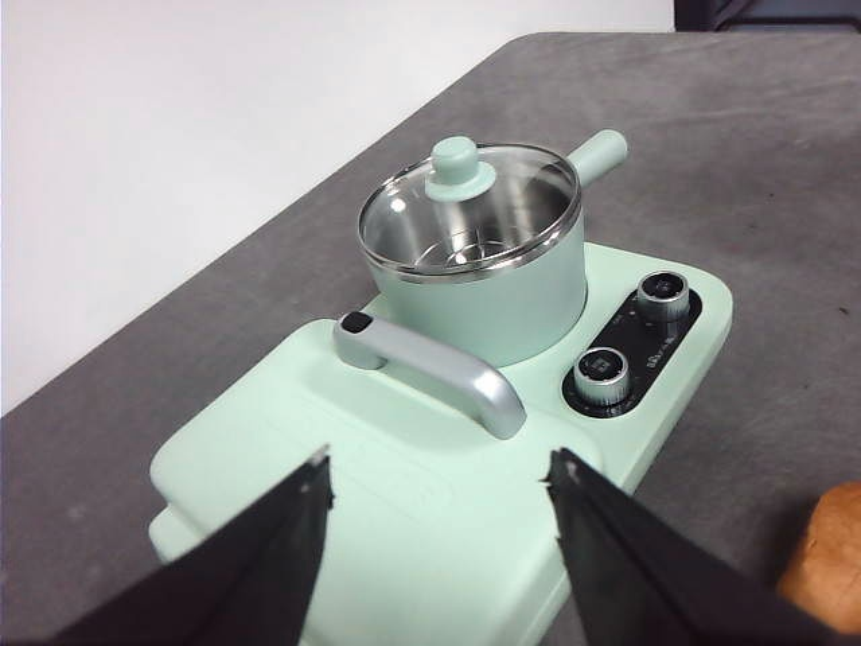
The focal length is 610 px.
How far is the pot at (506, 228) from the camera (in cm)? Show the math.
True span ≈ 16.7 cm
Edge pixels: (370, 196), (583, 256)
Span in pixels = √((583 - 370)² + (256 - 196)²) = 221 px
Depth = focal length × true span / span in pixels = 610 × 16.7 / 221 = 46.1 cm
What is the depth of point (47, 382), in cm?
64.8
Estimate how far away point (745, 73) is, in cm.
76.6
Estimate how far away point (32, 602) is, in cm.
44.4
